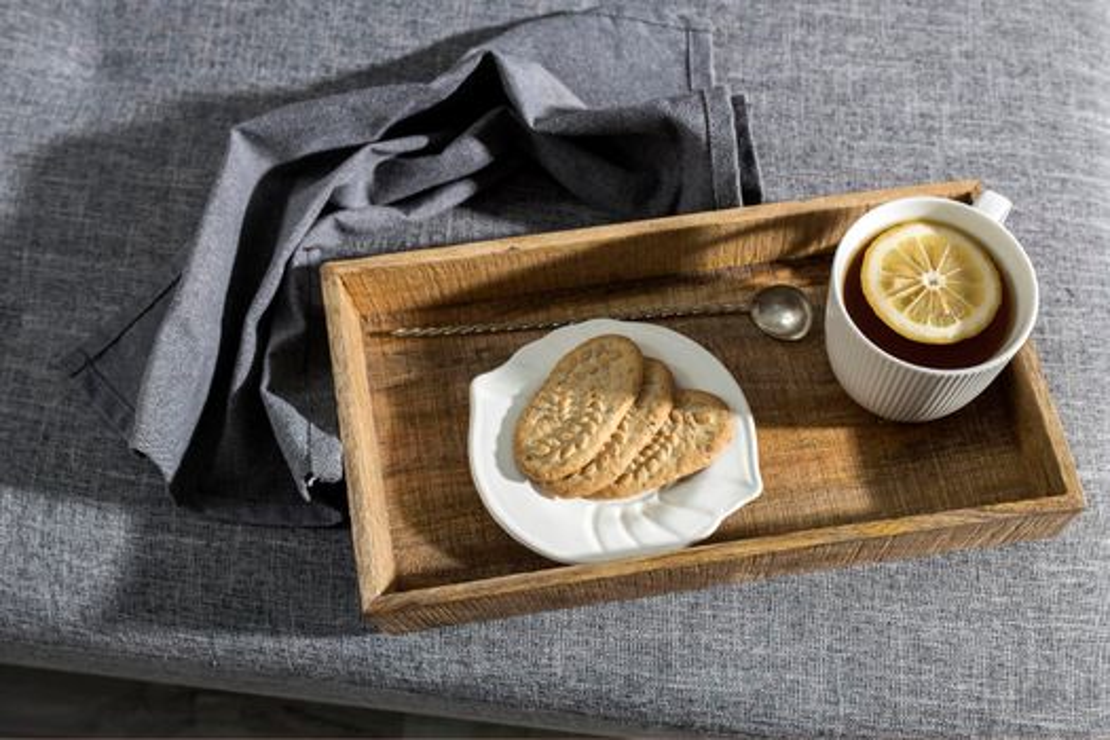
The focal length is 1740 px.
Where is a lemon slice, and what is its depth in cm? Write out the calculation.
Location: (931, 284)
Endpoints: (863, 256), (996, 311)
Size in pixels = sqrt((996 - 863)^2 + (311 - 256)^2) = 144 px
Actual size: about 6.2 cm
Distance = focal length * actual size / size in pixels = 1740 * 6.2 / 144 = 74.9 cm
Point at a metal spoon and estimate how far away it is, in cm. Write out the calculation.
Location: (764, 313)
Endpoints: (387, 330), (810, 309)
Size in pixels = sqrt((810 - 387)^2 + (330 - 309)^2) = 424 px
Actual size: about 19.9 cm
Distance = focal length * actual size / size in pixels = 1740 * 19.9 / 424 = 81.7 cm
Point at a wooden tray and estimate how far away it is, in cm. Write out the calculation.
Location: (787, 398)
Endpoints: (343, 404), (1060, 436)
Size in pixels = sqrt((1060 - 343)^2 + (436 - 404)^2) = 718 px
Actual size: about 32.7 cm
Distance = focal length * actual size / size in pixels = 1740 * 32.7 / 718 = 79.2 cm
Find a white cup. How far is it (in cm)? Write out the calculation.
Location: (901, 375)
Endpoints: (870, 409), (996, 193)
Size in pixels = sqrt((996 - 870)^2 + (409 - 193)^2) = 250 px
Actual size: about 10.9 cm
Distance = focal length * actual size / size in pixels = 1740 * 10.9 / 250 = 75.9 cm
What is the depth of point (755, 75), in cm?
90.7
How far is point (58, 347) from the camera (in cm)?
85.8
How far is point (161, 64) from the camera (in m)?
0.924
